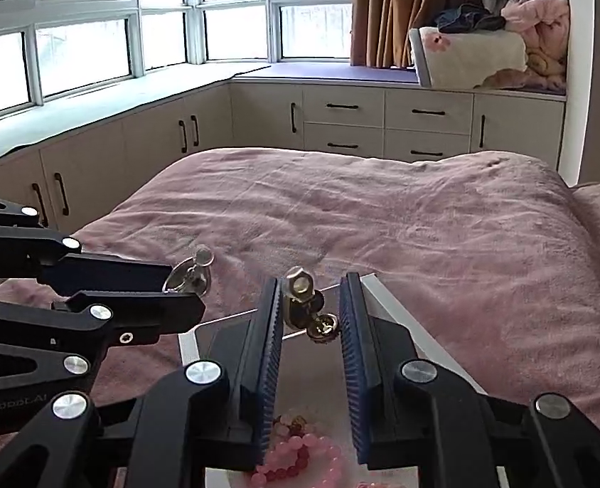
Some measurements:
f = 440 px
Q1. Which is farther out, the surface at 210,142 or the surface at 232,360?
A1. surface at 210,142

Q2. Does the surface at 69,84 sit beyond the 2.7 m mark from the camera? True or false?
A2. False

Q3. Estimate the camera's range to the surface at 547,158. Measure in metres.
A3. 1.50

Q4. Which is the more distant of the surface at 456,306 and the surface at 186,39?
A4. surface at 186,39

